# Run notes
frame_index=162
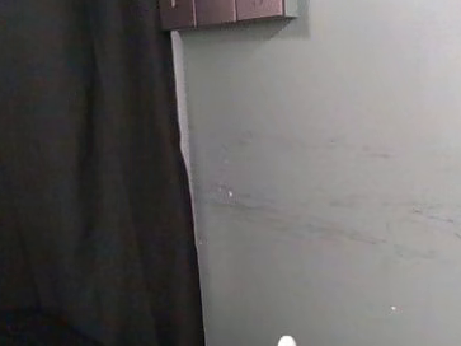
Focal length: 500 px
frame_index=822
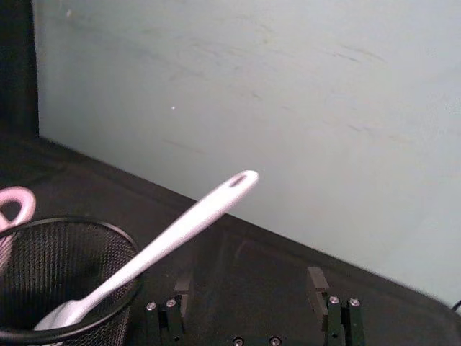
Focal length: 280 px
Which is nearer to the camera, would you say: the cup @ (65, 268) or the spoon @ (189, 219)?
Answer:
Should be the spoon.
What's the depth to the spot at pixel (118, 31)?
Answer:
Depth: 69.2 cm.
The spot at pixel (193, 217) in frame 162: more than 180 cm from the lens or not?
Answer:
No
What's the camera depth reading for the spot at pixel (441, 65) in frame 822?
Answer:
It's about 54.5 cm away.
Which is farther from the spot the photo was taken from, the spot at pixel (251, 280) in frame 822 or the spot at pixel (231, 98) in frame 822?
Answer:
Probably the spot at pixel (231, 98) in frame 822.
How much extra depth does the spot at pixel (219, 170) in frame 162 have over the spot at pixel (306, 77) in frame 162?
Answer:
Depth difference is 15.7 cm.
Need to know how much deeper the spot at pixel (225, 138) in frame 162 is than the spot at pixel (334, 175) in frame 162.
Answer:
13.4 cm behind.
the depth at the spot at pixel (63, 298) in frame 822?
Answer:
About 20.6 cm.
